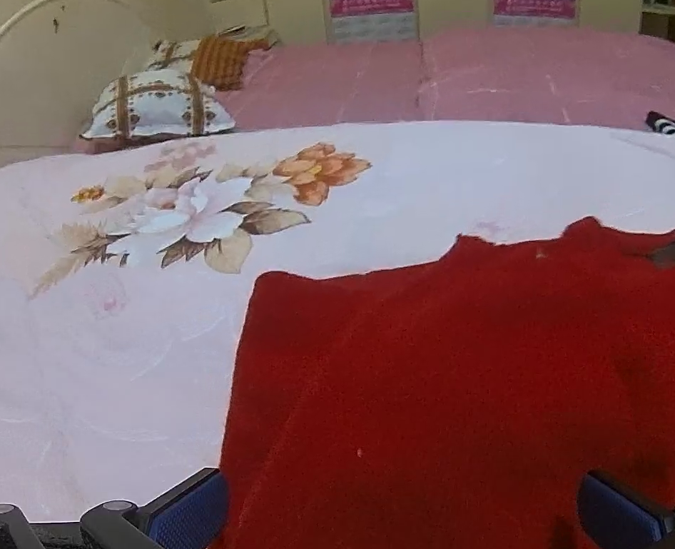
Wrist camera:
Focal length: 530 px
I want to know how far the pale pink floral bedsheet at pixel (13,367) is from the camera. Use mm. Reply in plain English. About 261 mm from the camera.
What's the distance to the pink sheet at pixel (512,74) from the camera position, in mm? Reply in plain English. The pink sheet at pixel (512,74) sits about 1223 mm away.
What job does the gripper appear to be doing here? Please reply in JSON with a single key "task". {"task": "apparently handling or folding a piece of clothing laid out on a bed"}
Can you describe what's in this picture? A red garment lies on a pale floral-printed sheet in front of a gripper's blue-padded fingers, with cushions and pink bedding farther back.
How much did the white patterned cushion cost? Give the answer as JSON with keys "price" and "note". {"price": null, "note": "The photo doesn't show what the cushion cost, so I can't tell."}
